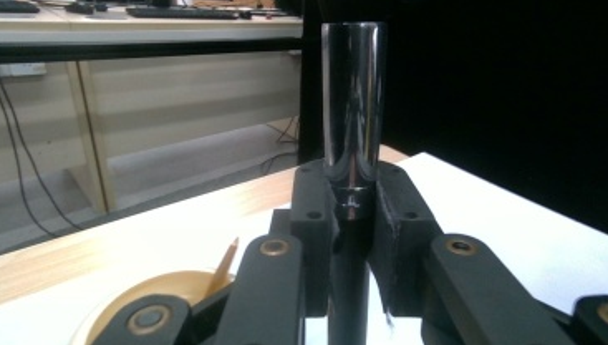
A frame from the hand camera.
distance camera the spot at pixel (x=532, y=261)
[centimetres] 39.6cm or so.
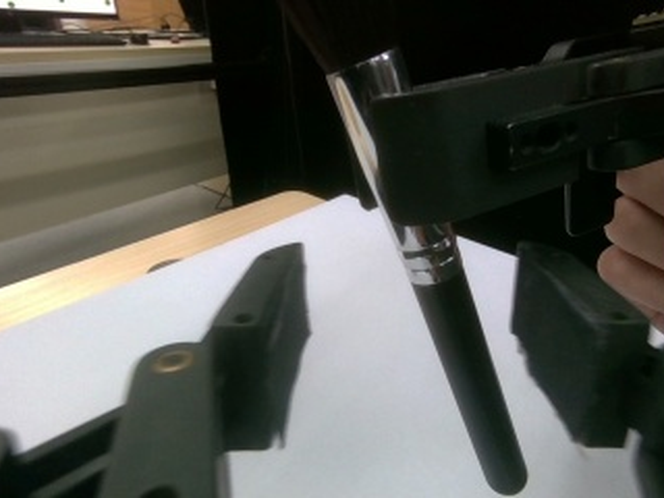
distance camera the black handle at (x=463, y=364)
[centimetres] 8.2cm or so.
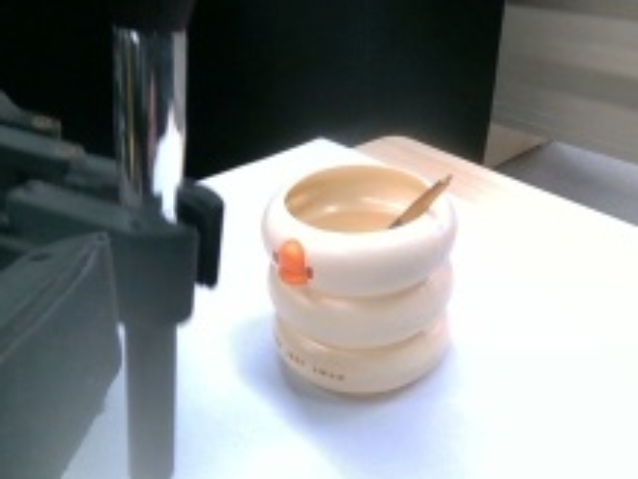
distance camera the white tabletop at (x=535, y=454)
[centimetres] 30.0cm or so.
